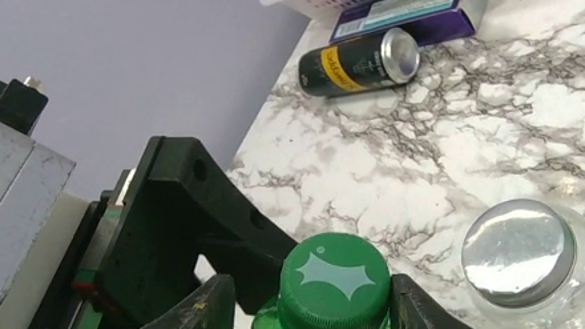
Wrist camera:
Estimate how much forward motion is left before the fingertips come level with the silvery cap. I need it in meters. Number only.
0.066
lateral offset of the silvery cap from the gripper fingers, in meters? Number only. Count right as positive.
+0.095
